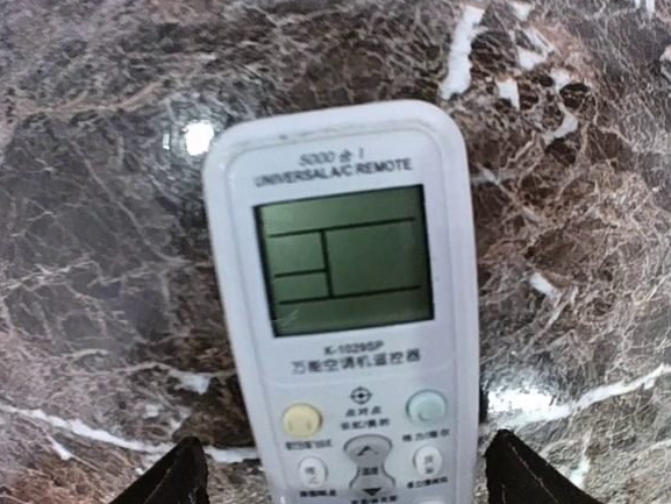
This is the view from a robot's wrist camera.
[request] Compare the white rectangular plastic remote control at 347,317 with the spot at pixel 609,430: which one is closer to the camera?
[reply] The white rectangular plastic remote control at 347,317.
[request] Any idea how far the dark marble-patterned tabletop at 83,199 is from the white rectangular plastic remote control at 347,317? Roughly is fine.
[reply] 8 centimetres.
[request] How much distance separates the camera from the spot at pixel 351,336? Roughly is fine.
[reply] 7 centimetres.
